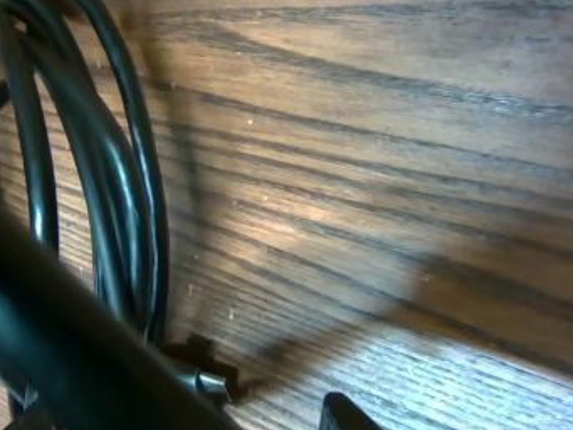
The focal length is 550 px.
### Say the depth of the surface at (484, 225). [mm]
Estimated at 99 mm.

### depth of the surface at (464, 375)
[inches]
Looks like 4.3 in.

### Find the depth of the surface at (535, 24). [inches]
3.5 in from the camera.

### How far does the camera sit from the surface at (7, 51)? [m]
Around 0.111 m.

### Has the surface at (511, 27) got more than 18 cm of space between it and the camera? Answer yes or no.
No.

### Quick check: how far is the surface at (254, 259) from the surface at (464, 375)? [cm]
I get 4.8 cm.

